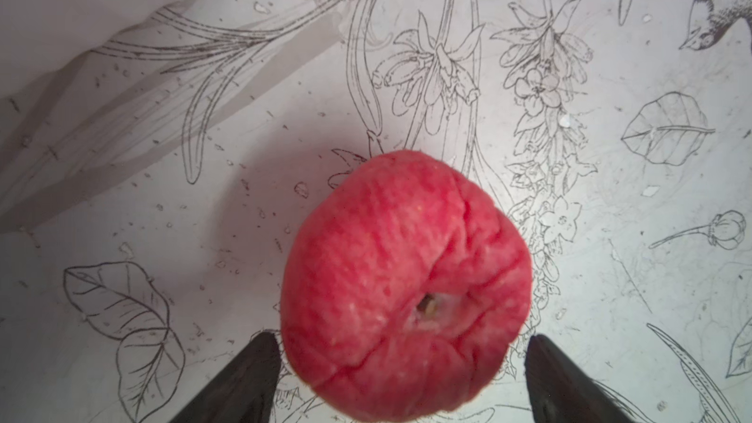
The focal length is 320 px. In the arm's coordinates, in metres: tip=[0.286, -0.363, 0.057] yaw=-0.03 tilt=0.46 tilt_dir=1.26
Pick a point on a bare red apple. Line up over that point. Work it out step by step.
Bare red apple: pixel (406, 287)
Going straight down, the gripper lands at: (405, 352)
Error right in the picture ≈ -0.003 m
Error up in the picture ≈ 0.026 m
Picture right, in the arm's axes = (cos(yaw), sin(yaw)) = (cos(-0.03), sin(-0.03)) = (1.000, -0.030)
Picture up, in the arm's axes = (-sin(yaw), cos(yaw)) = (0.030, 1.000)
Move = error right · picture right + error up · picture up = -0.003 · (1.000, -0.030) + 0.026 · (0.030, 1.000) = (-0.002, 0.026) m
Target = tip + move = (0.286, -0.363) + (-0.002, 0.026) = (0.284, -0.337) m
Distance to move = √((-0.002)² + 0.026²) = 0.026 m
Lined up before the move (within 0.02 m)? 0.026 ≥ 0.02, so no
